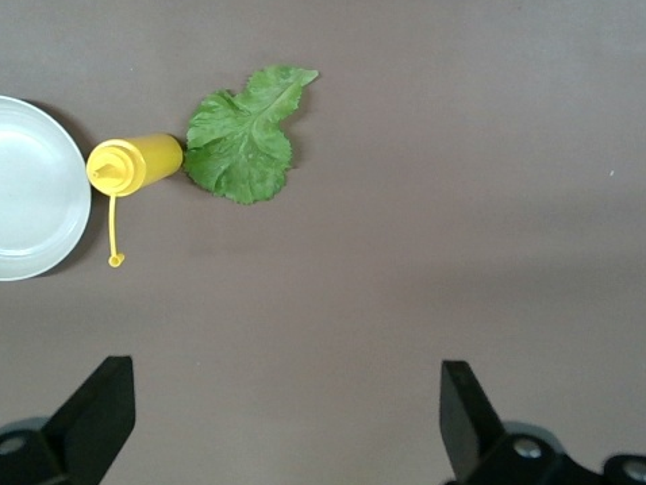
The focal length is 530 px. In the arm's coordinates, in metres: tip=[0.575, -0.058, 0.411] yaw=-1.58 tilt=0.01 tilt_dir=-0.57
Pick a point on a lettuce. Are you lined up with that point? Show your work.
Lettuce: pixel (242, 138)
Where the gripper would land: (311, 195)
Gap right in the picture ≈ -0.071 m
Gap up in the picture ≈ 0.063 m
Picture right, in the arm's axes = (cos(yaw), sin(yaw)) = (cos(-1.58), sin(-1.58)) = (-0.009, -1.000)
Picture up, in the arm's axes = (-sin(yaw), cos(yaw)) = (1.000, -0.009)
Move = gap right * picture right + gap up * picture up = -0.071 * (-0.009, -1.000) + 0.063 * (1.000, -0.009) = (0.064, 0.070) m
New position = tip + move = (0.575, -0.058) + (0.064, 0.070) = (0.639, 0.012) m
Length of the move = sqrt(0.064^2 + 0.070^2) = 0.095 m
Lined up (within 0.02 m)? 0.095 >= 0.02, so no
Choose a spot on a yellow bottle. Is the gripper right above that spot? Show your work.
Yellow bottle: pixel (137, 162)
Where the gripper would land: (311, 195)
Gap right in the picture ≈ -0.140 m
Gap up in the picture ≈ 0.048 m
Picture right, in the arm's axes = (cos(yaw), sin(yaw)) = (cos(-1.58), sin(-1.58)) = (-0.009, -1.000)
Picture up, in the arm's axes = (-sin(yaw), cos(yaw)) = (1.000, -0.009)
Move = gap right * picture right + gap up * picture up = -0.140 * (-0.009, -1.000) + 0.048 * (1.000, -0.009) = (0.049, 0.140) m
New position = tip + move = (0.575, -0.058) + (0.049, 0.140) = (0.624, 0.082) m
Length of the move = sqrt(0.049^2 + 0.140^2) = 0.148 m
Lined up (within 0.02 m)? 0.148 >= 0.02, so no
